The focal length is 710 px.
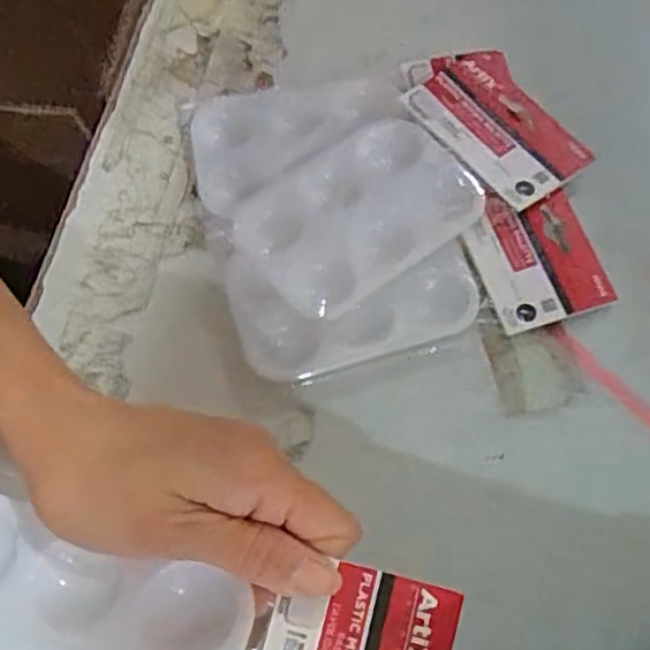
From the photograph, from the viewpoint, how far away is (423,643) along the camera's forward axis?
230mm

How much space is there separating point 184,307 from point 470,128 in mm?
190

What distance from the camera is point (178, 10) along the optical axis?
0.503 metres

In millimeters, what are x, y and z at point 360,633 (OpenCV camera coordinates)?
(12, 105, 230)

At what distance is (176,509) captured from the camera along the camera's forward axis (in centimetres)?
21.5

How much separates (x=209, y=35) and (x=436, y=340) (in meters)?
0.257

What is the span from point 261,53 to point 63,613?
0.363 metres

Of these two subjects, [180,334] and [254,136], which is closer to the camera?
[180,334]

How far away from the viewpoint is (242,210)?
40.5 centimetres

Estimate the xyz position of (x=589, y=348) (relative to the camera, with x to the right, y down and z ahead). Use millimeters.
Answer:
(140, 13, 367)

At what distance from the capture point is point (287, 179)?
1.338 feet

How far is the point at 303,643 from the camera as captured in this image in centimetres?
22.8

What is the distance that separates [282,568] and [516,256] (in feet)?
0.756

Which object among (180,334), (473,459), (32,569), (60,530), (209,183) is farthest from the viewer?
(209,183)

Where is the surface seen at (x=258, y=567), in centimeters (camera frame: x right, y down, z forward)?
(-2.1, 7.8, 22.2)

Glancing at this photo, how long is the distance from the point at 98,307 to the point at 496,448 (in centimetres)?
22.6

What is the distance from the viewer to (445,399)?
36.2 centimetres

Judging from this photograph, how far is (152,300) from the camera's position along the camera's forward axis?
0.398 m

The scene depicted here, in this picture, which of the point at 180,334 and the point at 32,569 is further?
the point at 180,334

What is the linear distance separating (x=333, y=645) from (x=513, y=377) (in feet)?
0.603

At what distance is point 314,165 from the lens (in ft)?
1.349

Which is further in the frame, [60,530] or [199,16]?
[199,16]

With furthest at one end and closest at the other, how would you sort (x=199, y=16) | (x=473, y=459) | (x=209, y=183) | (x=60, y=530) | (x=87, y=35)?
(x=87, y=35) → (x=199, y=16) → (x=209, y=183) → (x=473, y=459) → (x=60, y=530)
